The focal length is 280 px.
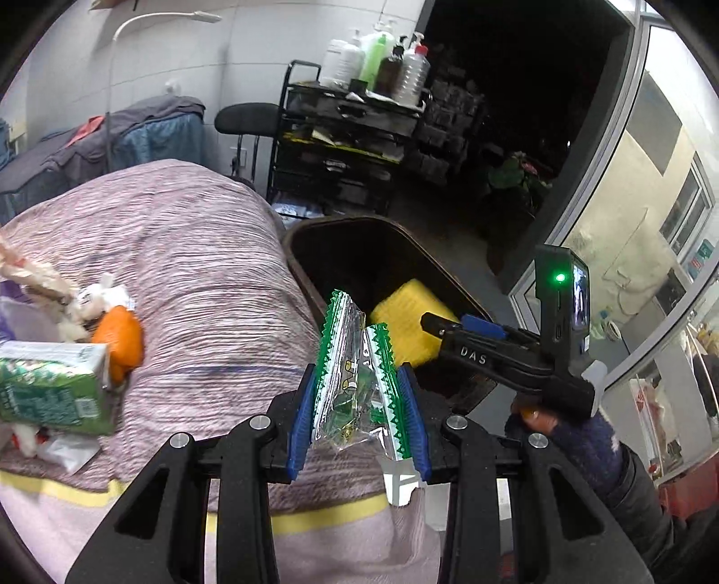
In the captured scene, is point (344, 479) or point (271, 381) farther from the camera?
point (271, 381)

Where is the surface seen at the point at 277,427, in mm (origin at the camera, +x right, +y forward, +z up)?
(-25, 74, -38)

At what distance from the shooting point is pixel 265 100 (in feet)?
2.867

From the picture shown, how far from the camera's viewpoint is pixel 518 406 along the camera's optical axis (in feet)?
0.545

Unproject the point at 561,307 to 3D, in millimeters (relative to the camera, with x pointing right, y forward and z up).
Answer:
(129, 144, -4)

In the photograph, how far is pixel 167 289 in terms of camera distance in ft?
0.590

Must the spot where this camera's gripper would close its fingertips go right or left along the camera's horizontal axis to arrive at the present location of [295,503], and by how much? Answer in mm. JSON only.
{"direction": "left", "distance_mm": 32}

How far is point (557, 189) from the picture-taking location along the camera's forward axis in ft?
3.648

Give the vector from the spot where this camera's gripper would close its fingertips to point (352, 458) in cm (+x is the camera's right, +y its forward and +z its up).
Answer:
(-0.5, 1.3, -5.7)

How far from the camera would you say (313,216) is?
2.421ft

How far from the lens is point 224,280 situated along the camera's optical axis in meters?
0.191

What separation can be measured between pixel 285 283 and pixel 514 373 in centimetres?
18.8

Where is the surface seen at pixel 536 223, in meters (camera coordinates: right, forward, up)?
(0.994, 1.291, 0.441)

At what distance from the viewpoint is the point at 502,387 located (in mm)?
1071

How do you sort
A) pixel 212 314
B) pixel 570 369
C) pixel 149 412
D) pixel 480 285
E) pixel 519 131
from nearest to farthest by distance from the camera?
pixel 149 412 < pixel 570 369 < pixel 212 314 < pixel 480 285 < pixel 519 131

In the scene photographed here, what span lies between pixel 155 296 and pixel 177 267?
1.21 inches

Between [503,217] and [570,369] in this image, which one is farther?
[503,217]

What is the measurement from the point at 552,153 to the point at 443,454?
11.333 feet

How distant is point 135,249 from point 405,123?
61.4cm

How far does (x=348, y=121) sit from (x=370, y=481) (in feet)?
2.219

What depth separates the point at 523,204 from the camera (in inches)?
64.13

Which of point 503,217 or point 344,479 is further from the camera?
point 503,217

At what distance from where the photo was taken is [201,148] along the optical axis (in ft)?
2.863

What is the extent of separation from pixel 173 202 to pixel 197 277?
0.407ft

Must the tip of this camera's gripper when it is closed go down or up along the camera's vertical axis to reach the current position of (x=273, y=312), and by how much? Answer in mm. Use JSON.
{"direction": "up", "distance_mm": 27}

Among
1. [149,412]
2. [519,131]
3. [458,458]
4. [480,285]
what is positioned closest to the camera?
[458,458]

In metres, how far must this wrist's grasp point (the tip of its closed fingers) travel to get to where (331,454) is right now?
0.052
